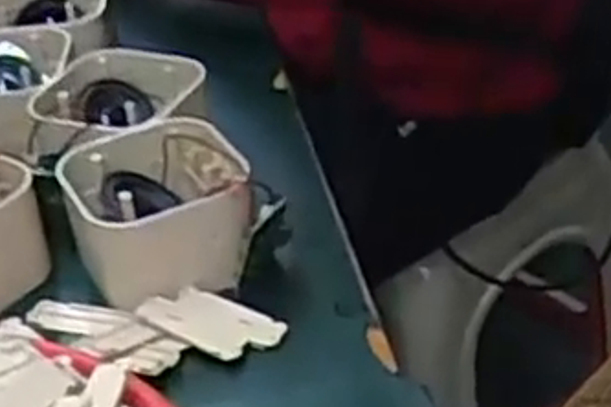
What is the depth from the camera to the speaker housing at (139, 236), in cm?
62.5
